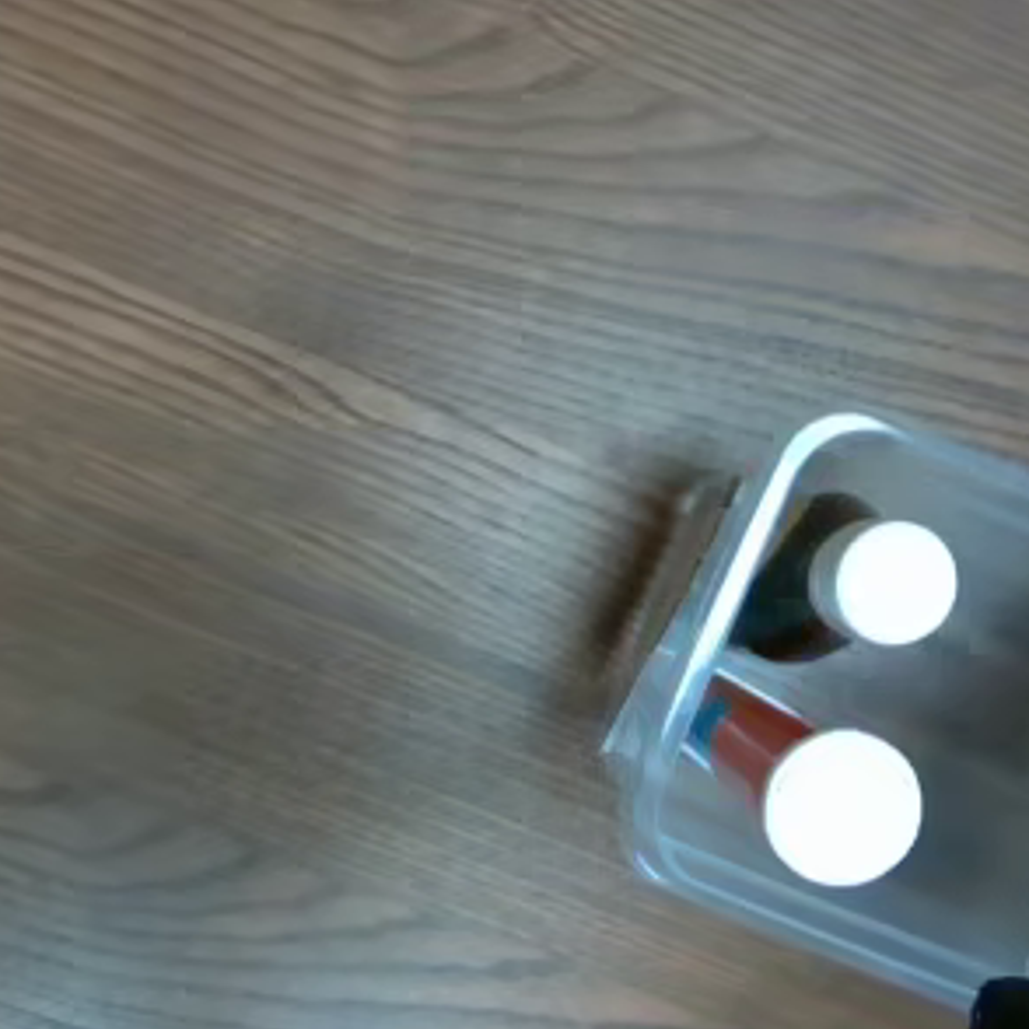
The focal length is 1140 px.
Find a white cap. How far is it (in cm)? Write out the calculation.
Pixel: (841, 782)
Endpoints: (764, 806), (918, 806)
Size in the image = 918 − 764 = 154 px
Real size ≈ 3.4 cm
Distance from the camera = focal length × real size / size in the image = 1140 × 3.4 / 154 = 25.2 cm
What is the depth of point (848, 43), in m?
0.373
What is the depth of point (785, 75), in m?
0.373
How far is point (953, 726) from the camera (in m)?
0.393
